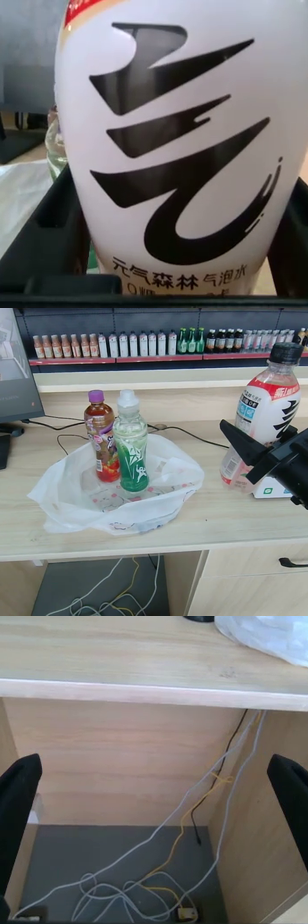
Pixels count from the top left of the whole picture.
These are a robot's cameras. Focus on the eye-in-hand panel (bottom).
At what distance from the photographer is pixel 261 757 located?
85.1cm

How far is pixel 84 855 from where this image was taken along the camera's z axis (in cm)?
110.6

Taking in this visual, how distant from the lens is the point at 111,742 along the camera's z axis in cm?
91.0

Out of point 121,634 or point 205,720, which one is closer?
point 121,634

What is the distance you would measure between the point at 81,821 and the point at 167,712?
1.972 feet

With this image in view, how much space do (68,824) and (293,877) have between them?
83.2cm

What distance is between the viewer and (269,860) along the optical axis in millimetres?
807

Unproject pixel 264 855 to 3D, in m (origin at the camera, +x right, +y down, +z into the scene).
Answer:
(0.304, 0.239, 0.832)

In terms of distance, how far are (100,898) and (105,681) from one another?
943 millimetres

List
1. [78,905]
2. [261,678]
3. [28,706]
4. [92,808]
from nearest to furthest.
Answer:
[261,678]
[28,706]
[78,905]
[92,808]

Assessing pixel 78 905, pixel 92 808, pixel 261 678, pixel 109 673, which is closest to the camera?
pixel 109 673

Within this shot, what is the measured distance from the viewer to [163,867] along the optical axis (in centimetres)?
112.5

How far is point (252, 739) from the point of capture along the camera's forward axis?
0.877m

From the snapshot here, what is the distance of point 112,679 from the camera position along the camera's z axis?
0.873ft

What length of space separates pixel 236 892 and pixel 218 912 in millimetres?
137

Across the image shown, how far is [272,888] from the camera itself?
2.615 ft

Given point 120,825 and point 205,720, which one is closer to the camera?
point 205,720

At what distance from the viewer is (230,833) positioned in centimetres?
103.3

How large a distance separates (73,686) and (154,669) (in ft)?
0.270

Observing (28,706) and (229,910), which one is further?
(229,910)

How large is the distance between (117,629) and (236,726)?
63.6 cm

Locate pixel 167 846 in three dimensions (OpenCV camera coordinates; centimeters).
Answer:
(5.1, 30.7, 118.1)

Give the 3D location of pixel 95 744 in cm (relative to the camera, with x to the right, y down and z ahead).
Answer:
(-18.4, -7.8, 91.0)
